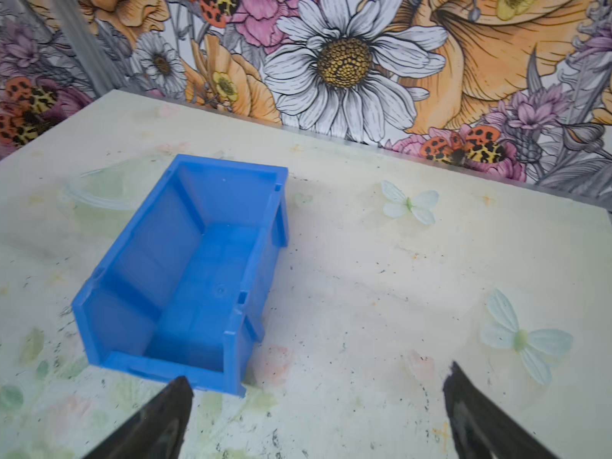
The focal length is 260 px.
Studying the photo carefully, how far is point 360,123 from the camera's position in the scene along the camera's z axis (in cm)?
54.8

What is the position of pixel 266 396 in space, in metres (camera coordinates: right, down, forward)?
(-0.043, 0.176, 0.285)

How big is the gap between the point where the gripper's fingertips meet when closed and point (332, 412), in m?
0.23

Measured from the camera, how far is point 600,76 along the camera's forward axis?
0.35 metres

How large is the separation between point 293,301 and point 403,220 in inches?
8.79

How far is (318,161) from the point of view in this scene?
0.52 m

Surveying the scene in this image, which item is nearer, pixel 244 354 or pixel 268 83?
pixel 244 354

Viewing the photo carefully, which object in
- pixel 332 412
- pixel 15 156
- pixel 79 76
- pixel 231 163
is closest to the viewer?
pixel 332 412

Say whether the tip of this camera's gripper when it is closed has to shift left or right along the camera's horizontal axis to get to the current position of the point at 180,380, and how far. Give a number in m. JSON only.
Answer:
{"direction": "left", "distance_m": 0.047}

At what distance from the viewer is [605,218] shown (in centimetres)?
41.5

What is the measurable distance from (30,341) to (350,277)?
0.41 m

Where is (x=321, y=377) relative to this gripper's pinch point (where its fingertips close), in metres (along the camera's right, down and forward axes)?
(0.015, 0.108, 0.202)

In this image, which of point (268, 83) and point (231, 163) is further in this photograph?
point (268, 83)

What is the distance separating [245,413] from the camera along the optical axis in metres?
0.28

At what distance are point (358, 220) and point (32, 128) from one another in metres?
0.75

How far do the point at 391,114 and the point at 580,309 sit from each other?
1.367 ft

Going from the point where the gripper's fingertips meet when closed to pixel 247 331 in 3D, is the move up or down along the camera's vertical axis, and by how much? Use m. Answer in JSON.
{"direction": "down", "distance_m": 0.051}

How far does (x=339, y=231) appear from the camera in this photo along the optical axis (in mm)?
414

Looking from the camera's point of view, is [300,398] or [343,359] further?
[343,359]

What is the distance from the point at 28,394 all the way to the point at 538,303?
2.099ft

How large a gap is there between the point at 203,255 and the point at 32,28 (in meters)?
0.63

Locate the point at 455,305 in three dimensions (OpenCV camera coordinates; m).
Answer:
(0.206, 0.097, 0.338)

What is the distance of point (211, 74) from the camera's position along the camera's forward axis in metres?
0.61

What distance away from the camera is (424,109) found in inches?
18.81

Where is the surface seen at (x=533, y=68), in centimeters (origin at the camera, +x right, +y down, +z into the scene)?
(34.3, -22.7, 37.8)

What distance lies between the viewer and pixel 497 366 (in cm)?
29.2

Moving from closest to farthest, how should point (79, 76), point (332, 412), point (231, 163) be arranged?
point (332, 412)
point (231, 163)
point (79, 76)
